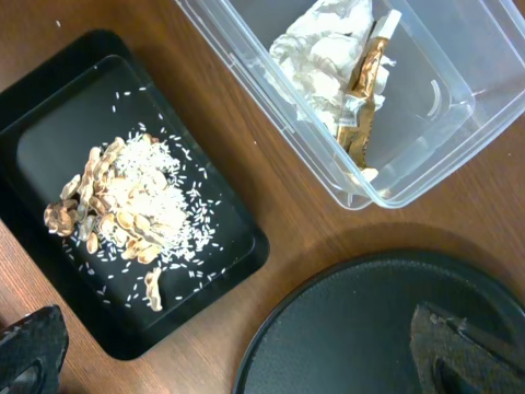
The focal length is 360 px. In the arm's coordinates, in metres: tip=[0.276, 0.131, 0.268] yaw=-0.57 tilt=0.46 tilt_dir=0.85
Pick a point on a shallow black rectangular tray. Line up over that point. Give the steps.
Shallow black rectangular tray: at (23, 141)
Where the gripper would land: (218, 227)
Offset right in the picture ≈ -0.200 m
Offset up in the picture ≈ 0.086 m
Picture right, in the arm's axes = (cos(yaw), sin(yaw)) = (cos(-0.57), sin(-0.57)) = (0.842, -0.540)
Picture up, in the arm's axes = (-sin(yaw), cos(yaw)) = (0.540, 0.842)
Move = offset right × picture right + offset up × picture up = -0.200 × (0.842, -0.540) + 0.086 × (0.540, 0.842) = (-0.122, 0.180) m
New position = tip + move = (0.276, 0.131) + (-0.122, 0.180) = (0.154, 0.311) m
Length of the move = √((-0.122)² + 0.180²) = 0.217 m
Lined up already (within 0.02 m)? 0.217 ≥ 0.02, so no
